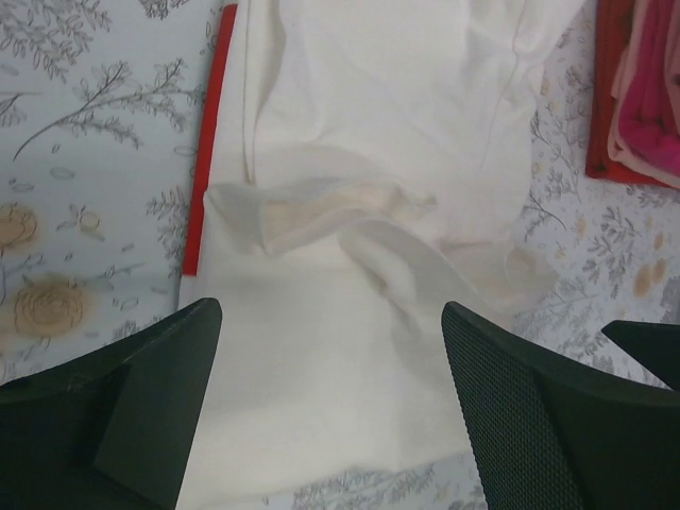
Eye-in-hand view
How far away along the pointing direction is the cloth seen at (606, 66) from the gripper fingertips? 28.6 cm
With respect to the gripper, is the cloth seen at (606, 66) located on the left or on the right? right
